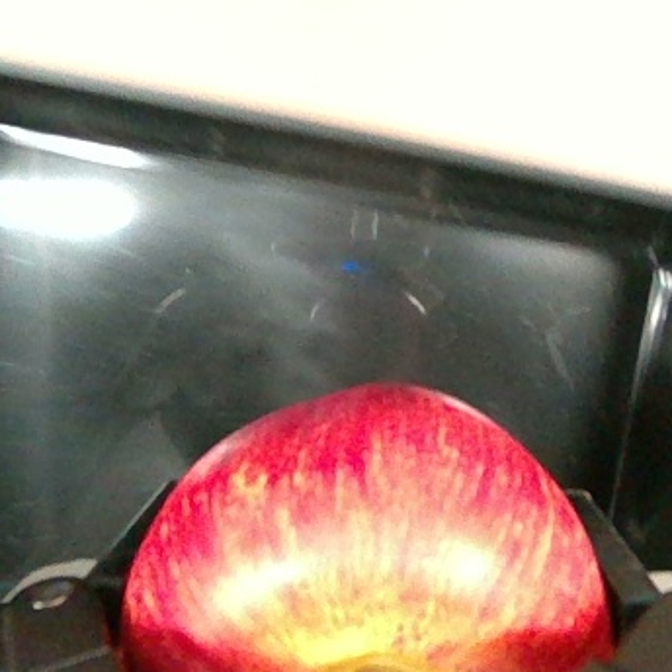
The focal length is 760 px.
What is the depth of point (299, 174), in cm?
28.4
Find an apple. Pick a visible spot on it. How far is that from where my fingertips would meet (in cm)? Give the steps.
Where the fingertips would meet: pixel (378, 537), depth: about 16.4 cm
Apple: pixel (366, 553), depth: about 9.9 cm
Forward = object depth - fingertip depth = 9.9 - 16.4 = -6.5 cm
Right of the fingertips: about 0.2 cm
Down from the fingertips: about -2.3 cm
Total distance = sqrt(forward^2 + right^2 + down^2) = sqrt((-6.5)^2 + 0.2^2 + (-2.3)^2) = 6.9 cm
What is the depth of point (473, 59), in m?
0.291
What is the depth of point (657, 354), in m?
0.291
